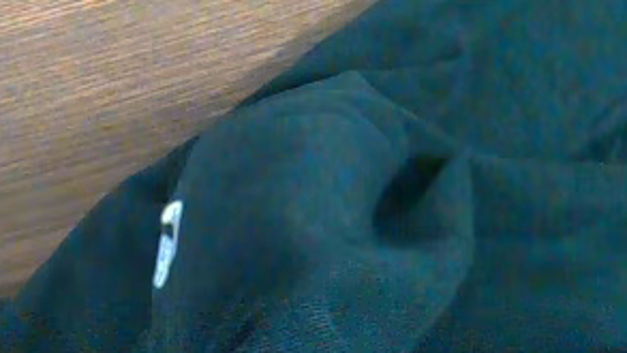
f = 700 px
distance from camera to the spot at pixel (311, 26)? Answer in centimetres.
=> It's about 26.4 centimetres away.
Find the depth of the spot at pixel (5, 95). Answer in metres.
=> 0.244 metres or so.
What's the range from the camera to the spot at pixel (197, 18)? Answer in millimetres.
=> It's 262 millimetres away.
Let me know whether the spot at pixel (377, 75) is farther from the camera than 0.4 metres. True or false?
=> False.
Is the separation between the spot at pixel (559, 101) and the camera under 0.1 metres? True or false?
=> False.
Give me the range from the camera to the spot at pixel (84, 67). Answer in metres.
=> Estimated at 0.251 metres.
